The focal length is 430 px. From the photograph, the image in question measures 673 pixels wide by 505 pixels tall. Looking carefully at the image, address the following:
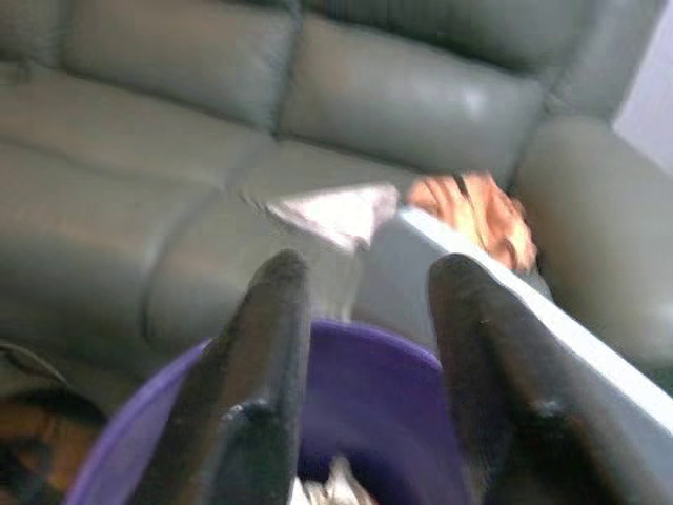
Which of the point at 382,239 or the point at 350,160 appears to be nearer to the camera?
the point at 382,239

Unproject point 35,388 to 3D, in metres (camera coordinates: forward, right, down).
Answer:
(0.842, -0.593, 0.278)

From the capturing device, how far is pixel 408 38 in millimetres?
868

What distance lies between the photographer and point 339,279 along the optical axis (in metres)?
0.58

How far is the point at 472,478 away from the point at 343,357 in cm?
28.4

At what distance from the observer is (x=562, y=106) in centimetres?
86.9

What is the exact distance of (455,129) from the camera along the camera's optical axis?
33.65 inches

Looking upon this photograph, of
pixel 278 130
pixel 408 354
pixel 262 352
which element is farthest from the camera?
pixel 278 130

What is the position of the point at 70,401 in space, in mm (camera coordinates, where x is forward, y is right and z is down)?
(838, -521, 303)

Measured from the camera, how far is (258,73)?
89.7 centimetres

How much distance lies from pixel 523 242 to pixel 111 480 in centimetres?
62.9

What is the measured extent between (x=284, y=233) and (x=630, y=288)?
473 millimetres

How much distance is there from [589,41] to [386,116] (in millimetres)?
428

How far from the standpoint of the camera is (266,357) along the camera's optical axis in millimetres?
62

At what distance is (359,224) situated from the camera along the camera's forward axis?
706 mm

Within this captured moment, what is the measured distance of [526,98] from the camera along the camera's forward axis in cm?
86.0

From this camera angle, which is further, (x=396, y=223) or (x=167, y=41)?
(x=167, y=41)

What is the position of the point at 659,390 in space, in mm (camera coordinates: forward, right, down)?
(268, 206, 90)

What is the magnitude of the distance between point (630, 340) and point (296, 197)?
51.8 cm

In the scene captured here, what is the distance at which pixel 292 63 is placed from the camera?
89.4 cm

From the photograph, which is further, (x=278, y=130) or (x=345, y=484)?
(x=278, y=130)

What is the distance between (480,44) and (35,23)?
3.108 feet

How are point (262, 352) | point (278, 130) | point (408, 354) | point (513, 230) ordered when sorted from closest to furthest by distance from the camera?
point (262, 352)
point (408, 354)
point (513, 230)
point (278, 130)
